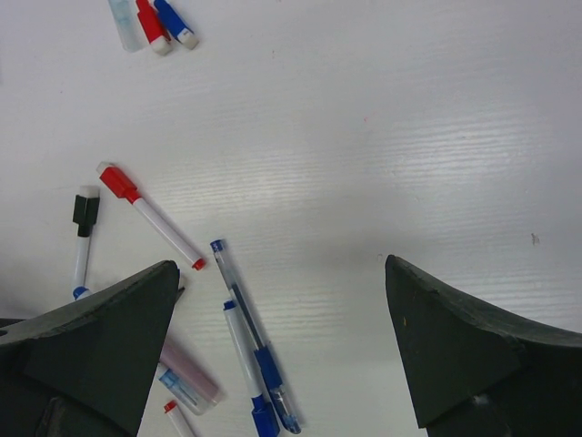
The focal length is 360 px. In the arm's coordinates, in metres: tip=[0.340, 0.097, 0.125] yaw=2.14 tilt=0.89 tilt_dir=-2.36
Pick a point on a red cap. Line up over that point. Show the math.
Red cap: at (114, 177)
Where the gripper would land: (322, 247)
Offset right in the image ≈ -0.154 m
Offset up in the image ≈ 0.051 m
Image right, in the arm's axes = (cos(yaw), sin(yaw)) = (cos(2.14), sin(2.14)) = (-0.539, 0.842)
Image up, in the arm's axes = (-sin(yaw), cos(yaw)) = (-0.842, -0.539)
Move = offset right * image right + offset up * image up = -0.154 * (-0.539, 0.842) + 0.051 * (-0.842, -0.539) = (0.040, -0.157) m
Goal = tip + move = (0.340, 0.097) + (0.040, -0.157) = (0.380, -0.060) m
Length of the move = sqrt(0.040^2 + (-0.157)^2) = 0.162 m
Lined up before the move (within 0.02 m)? 0.162 >= 0.02, so no
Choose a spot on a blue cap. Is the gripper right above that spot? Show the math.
Blue cap: at (264, 413)
Where the gripper would land: (322, 247)
Offset right in the image ≈ -0.043 m
Offset up in the image ≈ -0.119 m
Image right, in the arm's axes = (cos(yaw), sin(yaw)) = (cos(2.14), sin(2.14)) = (-0.539, 0.842)
Image up, in the arm's axes = (-sin(yaw), cos(yaw)) = (-0.842, -0.539)
Move = offset right * image right + offset up * image up = -0.043 * (-0.539, 0.842) + (-0.119) * (-0.842, -0.539) = (0.123, 0.028) m
Goal = tip + move = (0.340, 0.097) + (0.123, 0.028) = (0.463, 0.125) m
Length of the move = sqrt(0.123^2 + 0.028^2) = 0.126 m
Lined up (within 0.02 m)? 0.126 >= 0.02, so no
